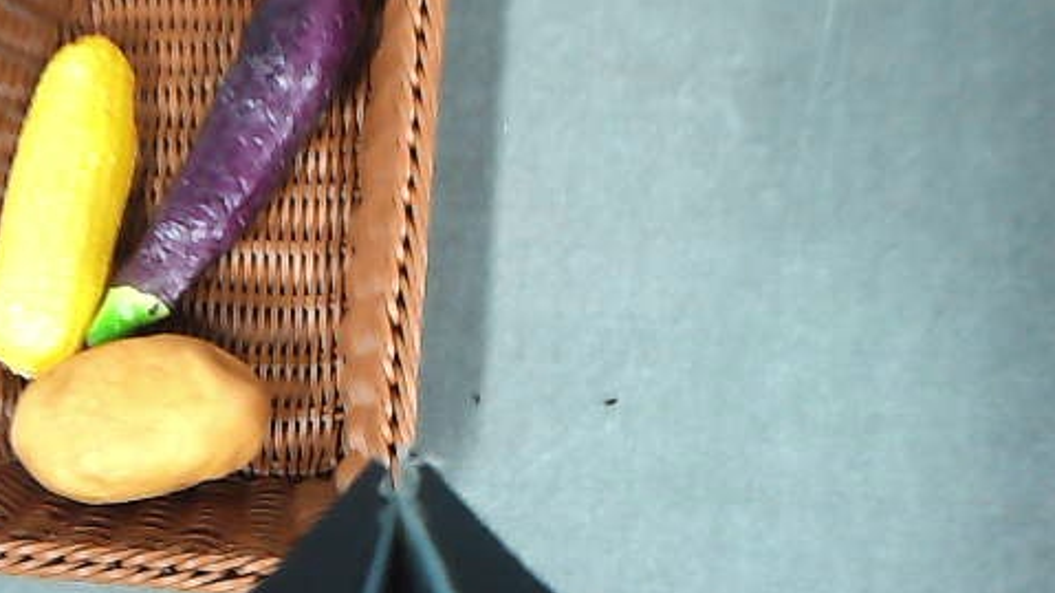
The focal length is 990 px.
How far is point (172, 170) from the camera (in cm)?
40.5
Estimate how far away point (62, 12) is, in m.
0.414
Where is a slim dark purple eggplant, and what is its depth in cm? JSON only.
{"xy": [300, 34], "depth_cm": 36.8}
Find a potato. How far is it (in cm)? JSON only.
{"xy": [139, 415], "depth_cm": 33.4}
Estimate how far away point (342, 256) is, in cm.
40.2
